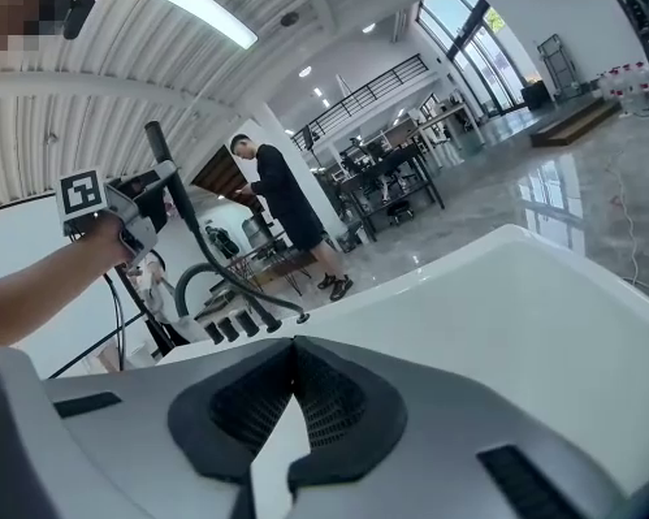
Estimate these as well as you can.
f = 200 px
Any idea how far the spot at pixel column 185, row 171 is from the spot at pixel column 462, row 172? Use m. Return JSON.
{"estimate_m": 4.77}
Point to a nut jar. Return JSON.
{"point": null}
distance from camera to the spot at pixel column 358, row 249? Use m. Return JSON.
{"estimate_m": 2.70}
